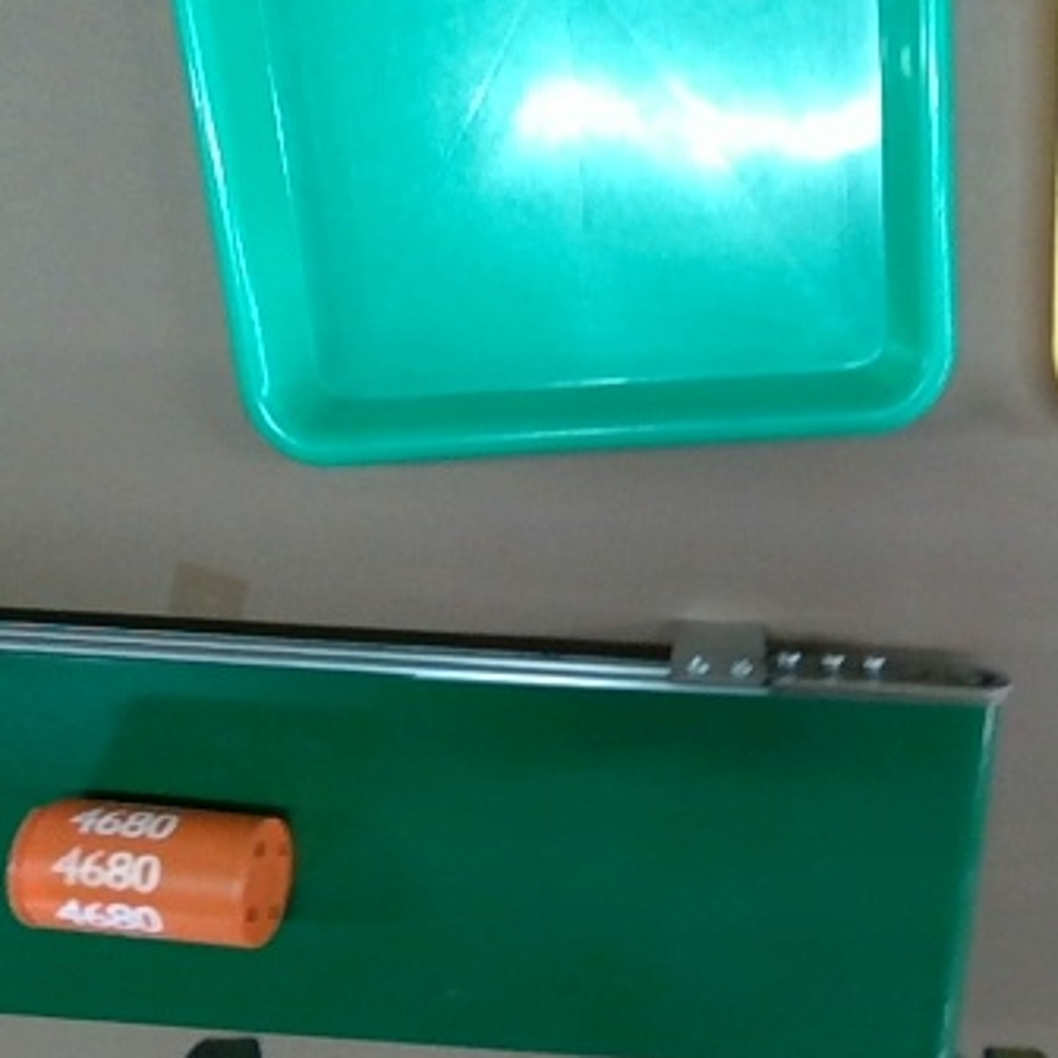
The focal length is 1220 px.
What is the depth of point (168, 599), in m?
0.485
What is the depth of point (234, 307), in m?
0.423
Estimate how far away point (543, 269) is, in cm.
43.7
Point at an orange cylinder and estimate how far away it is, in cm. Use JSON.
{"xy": [99, 867], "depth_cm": 41.0}
